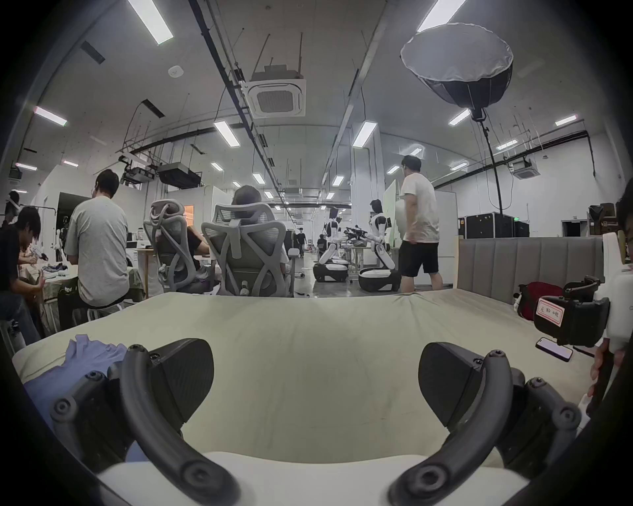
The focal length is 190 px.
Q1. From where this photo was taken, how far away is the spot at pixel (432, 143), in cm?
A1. 553

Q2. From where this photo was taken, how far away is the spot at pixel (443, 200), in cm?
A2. 285

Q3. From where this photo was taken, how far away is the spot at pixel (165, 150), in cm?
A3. 463

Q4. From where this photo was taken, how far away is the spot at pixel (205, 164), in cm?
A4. 585

